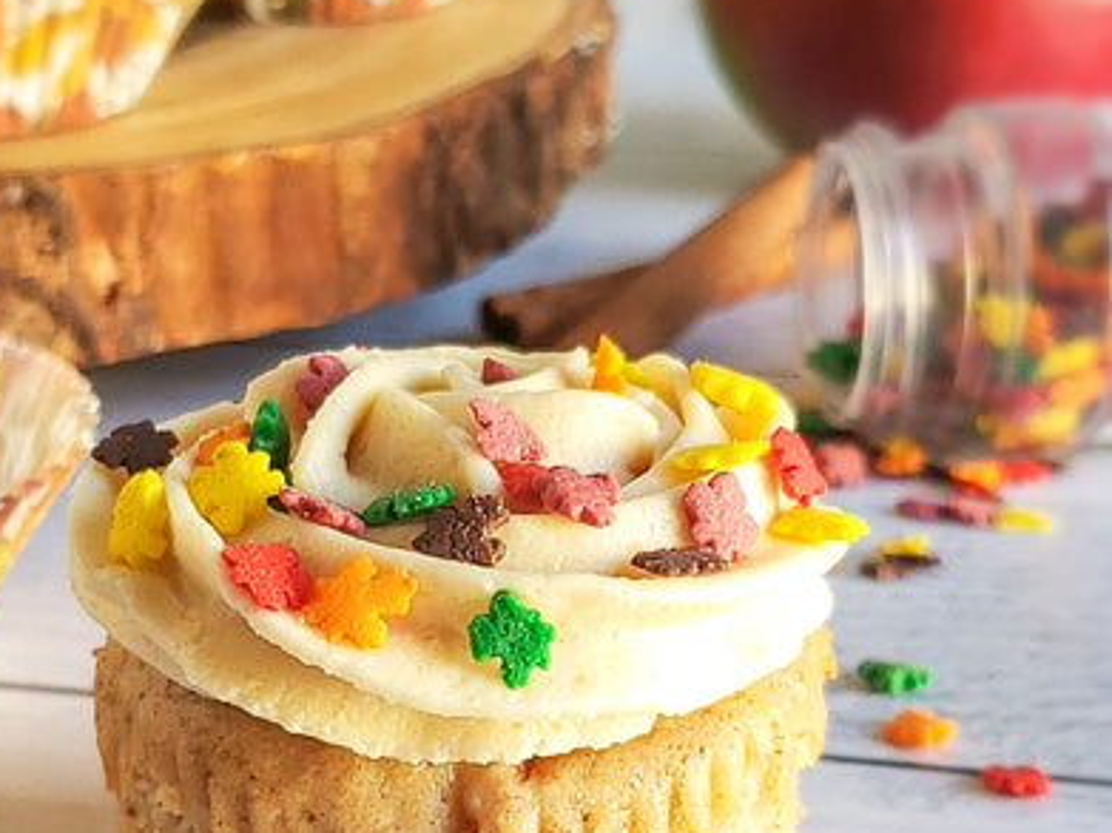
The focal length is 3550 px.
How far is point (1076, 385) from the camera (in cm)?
42.5
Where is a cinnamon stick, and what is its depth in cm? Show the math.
Location: (666, 280)
Endpoints: (493, 336), (803, 214)
Size in pixels = √((803 - 493)² + (336 - 214)²) = 333 px
Real size ≈ 4.3 cm
Depth = focal length · real size / size in pixels = 3550 · 4.3 / 333 = 45.8 cm
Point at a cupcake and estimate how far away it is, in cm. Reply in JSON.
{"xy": [459, 706], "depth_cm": 30.3}
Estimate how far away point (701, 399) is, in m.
0.336
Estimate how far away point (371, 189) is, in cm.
44.5
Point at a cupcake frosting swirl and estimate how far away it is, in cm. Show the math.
Location: (533, 547)
Endpoints: (72, 570), (857, 530)
Size in pixels = √((857 - 72)² + (570 - 530)²) = 786 px
Real size ≈ 7.0 cm
Depth = focal length · real size / size in pixels = 3550 · 7.0 / 786 = 31.6 cm
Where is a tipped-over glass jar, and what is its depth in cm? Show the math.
Location: (965, 280)
Endpoints: (937, 459), (993, 103)
Size in pixels = √((993 - 937)² + (459 - 103)²) = 360 px
Real size ≈ 4.4 cm
Depth = focal length · real size / size in pixels = 3550 · 4.4 / 360 = 43.4 cm
